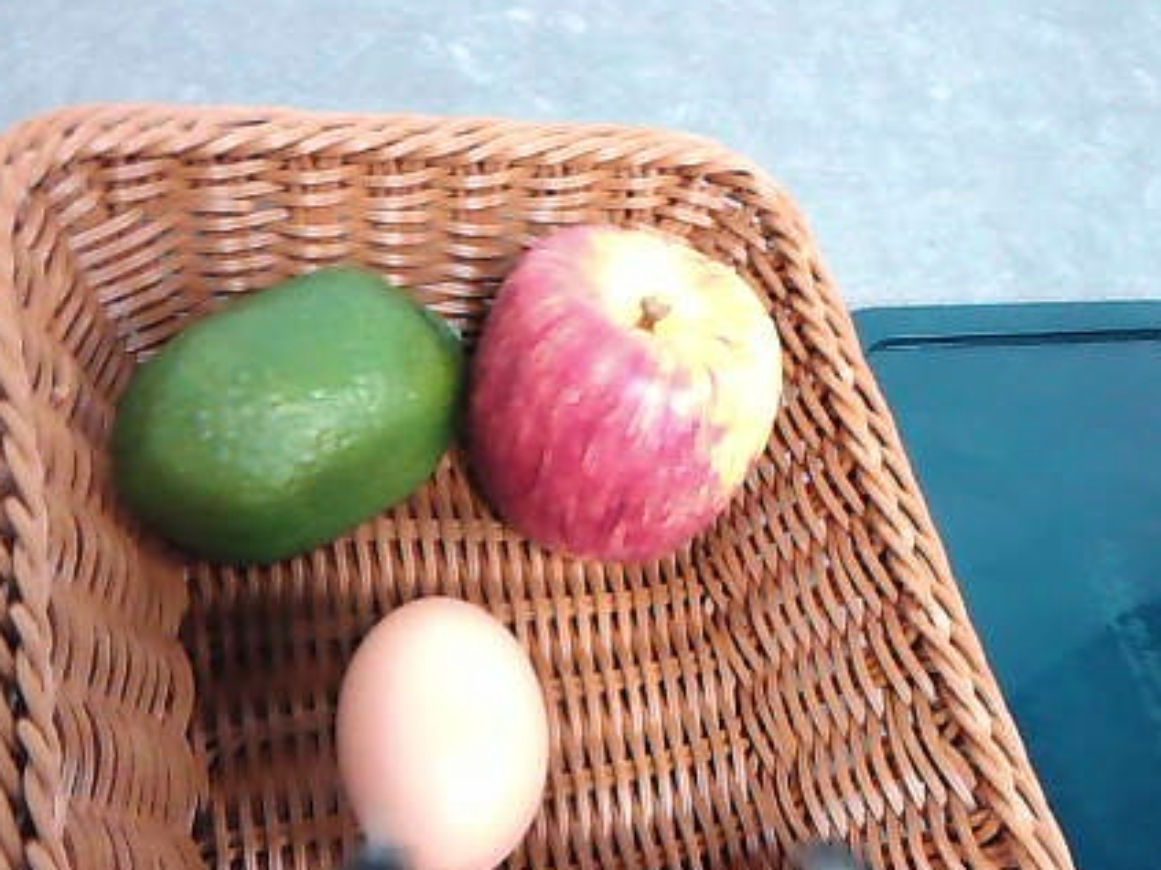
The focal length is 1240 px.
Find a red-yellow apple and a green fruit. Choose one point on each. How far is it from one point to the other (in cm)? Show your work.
Red-yellow apple: pixel (624, 374), depth ≈ 26.0 cm
Green fruit: pixel (295, 415), depth ≈ 25.2 cm
Gap across the image ≈ 6.7 cm
Depth gap = 26.0 - 25.2 = 0.8 cm
Total distance = sqrt(gap across the image^2 + depth gap^2) = sqrt(6.7^2 + 0.8^2) = 6.7 cm
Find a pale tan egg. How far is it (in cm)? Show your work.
Location: (443, 720)
Edges: (338, 741), (547, 741)
Size in the image = 547 - 338 = 209 px
True size ≈ 4.2 cm
Depth = focal length * true size / size in the image = 1240 * 4.2 / 209 = 24.9 cm
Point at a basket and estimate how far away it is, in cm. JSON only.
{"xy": [772, 690], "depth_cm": 30.3}
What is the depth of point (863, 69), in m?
0.46
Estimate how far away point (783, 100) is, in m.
0.44
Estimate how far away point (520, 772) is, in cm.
24.8
